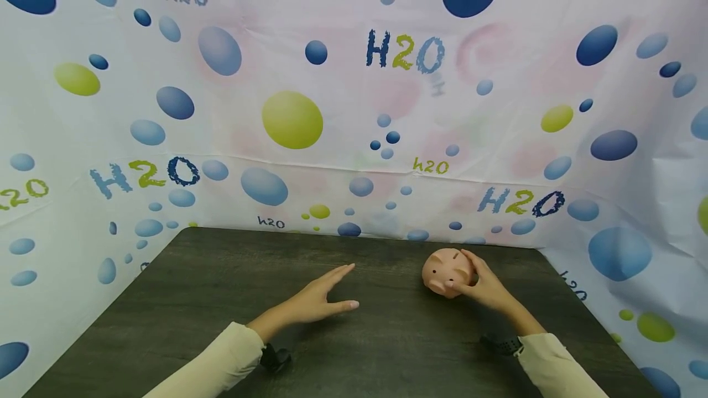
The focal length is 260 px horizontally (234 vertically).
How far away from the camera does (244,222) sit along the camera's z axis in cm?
74.5

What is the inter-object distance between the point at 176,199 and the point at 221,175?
14.4cm

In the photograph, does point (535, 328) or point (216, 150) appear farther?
point (216, 150)

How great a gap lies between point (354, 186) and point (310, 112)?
0.696ft

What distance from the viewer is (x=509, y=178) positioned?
0.59m

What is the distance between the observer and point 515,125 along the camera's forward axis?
515 millimetres

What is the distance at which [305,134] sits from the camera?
542mm

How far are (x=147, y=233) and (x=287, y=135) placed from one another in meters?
0.49

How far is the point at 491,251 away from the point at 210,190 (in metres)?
0.78

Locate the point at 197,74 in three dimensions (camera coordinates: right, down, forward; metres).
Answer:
(-0.297, -0.260, 0.491)

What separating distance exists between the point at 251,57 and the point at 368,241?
0.54 m

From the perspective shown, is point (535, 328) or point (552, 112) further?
point (552, 112)

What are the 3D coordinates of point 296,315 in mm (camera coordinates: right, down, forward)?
(-92, 203, 409)

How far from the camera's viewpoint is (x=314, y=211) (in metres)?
0.69

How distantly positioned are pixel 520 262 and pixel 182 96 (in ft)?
2.96

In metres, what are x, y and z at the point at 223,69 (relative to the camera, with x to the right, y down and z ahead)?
(-0.234, -0.255, 0.462)

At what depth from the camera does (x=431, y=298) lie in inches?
22.84

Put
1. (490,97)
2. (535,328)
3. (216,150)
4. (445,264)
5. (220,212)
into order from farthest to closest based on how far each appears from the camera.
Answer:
(220,212), (216,150), (445,264), (490,97), (535,328)

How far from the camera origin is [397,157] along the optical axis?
57.9 cm

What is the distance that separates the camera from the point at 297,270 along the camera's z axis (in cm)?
62.5

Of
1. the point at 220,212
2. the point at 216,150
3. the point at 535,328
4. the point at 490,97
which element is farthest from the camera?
the point at 220,212

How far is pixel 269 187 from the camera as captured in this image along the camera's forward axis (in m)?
0.66

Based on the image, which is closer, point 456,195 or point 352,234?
point 456,195
